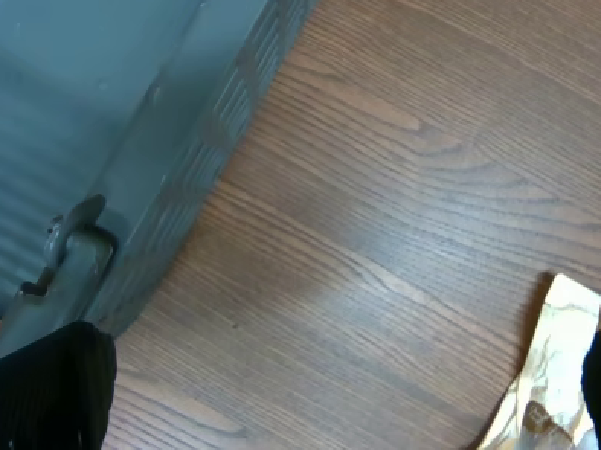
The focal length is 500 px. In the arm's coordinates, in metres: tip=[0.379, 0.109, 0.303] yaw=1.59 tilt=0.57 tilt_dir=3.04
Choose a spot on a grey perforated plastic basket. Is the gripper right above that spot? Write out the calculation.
Grey perforated plastic basket: at (77, 25)
Where the gripper would land: (312, 258)
Gap right in the picture ≈ -0.192 m
Gap up in the picture ≈ 0.184 m
Picture right, in the arm's axes = (cos(yaw), sin(yaw)) = (cos(1.59), sin(1.59)) = (-0.019, 1.000)
Picture up, in the arm's axes = (-sin(yaw), cos(yaw)) = (-1.000, -0.019)
Move = gap right · picture right + gap up · picture up = -0.192 · (-0.019, 1.000) + 0.184 · (-1.000, -0.019) = (-0.180, -0.195) m
Target = tip + move = (0.379, 0.109) + (-0.180, -0.195) = (0.199, -0.086) m
Length of the move = √((-0.180)² + (-0.195)²) = 0.265 m
Lined up (within 0.02 m)? 0.265 ≥ 0.02, so no
